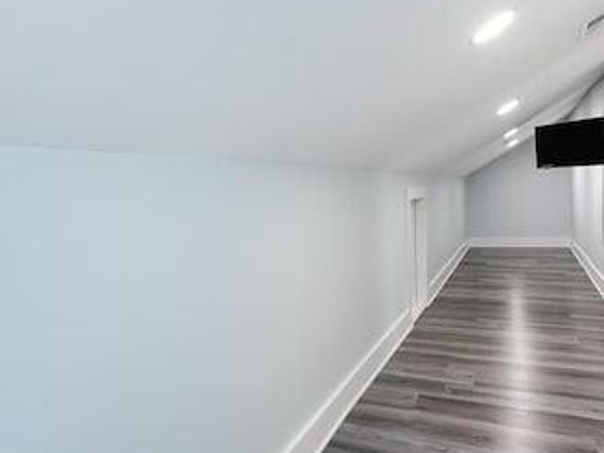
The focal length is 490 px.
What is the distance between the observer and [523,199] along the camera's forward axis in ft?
33.1

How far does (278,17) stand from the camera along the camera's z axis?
109cm

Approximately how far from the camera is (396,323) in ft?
14.2

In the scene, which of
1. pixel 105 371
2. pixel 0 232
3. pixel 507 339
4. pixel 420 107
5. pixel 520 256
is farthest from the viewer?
pixel 520 256

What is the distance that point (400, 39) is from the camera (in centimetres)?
157

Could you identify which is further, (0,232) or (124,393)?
(124,393)

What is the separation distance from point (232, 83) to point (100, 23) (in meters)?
0.47

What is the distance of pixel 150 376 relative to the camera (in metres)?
1.46

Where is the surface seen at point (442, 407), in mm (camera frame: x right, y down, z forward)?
(848, 1101, 3211)

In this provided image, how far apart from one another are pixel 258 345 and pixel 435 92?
1.46 meters

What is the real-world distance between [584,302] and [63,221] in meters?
5.77

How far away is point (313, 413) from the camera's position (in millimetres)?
2685

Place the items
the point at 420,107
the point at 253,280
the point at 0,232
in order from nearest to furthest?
the point at 0,232
the point at 253,280
the point at 420,107

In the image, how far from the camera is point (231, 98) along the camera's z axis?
1335 mm

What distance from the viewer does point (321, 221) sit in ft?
8.79

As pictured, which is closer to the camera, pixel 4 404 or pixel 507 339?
pixel 4 404

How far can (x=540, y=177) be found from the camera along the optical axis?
32.3 ft

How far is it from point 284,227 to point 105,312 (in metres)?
1.08

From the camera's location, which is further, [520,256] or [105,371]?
[520,256]

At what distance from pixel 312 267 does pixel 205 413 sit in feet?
3.38

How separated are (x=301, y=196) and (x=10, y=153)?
59.6 inches

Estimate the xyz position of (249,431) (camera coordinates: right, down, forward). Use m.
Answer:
(-0.22, 0.81, 2.03)

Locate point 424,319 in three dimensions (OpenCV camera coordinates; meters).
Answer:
(1.20, 0.91, 5.17)
